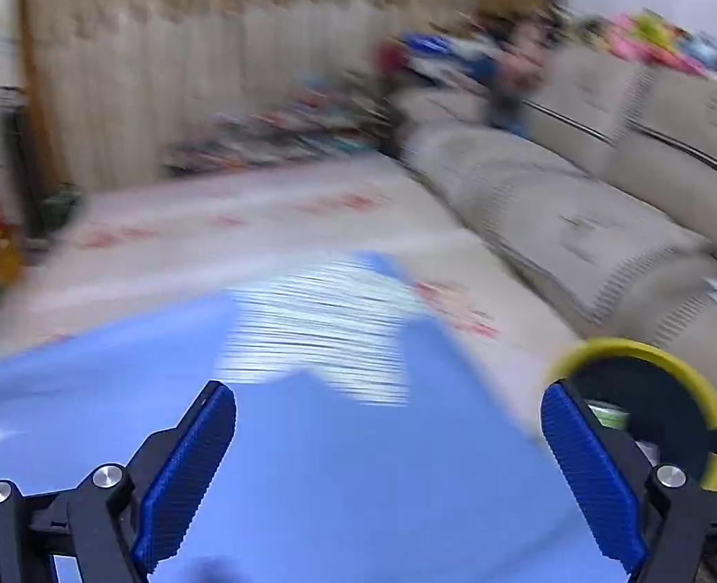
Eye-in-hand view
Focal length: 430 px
**Now find how far the blue tablecloth at (358, 513) is from the yellow-rimmed bin at (623, 350). [inches]**
14.3

**For my depth test, please say which of the point at (279, 396) and the yellow-rimmed bin at (623, 350) is the farther object.**
yellow-rimmed bin at (623, 350)

**How far is the blue tablecloth at (358, 513) from where the picture was taken? [inches]**
9.8

**Is the point at (126, 106) nearer the camera than the point at (697, 334), or is it the reverse?**
point at (697, 334)

**how far is the point at (304, 109) from the point at (256, 524) in real life
[inches]**
100.5

**I want to know how far the point at (614, 110) is from the camera. [inches]**
56.9

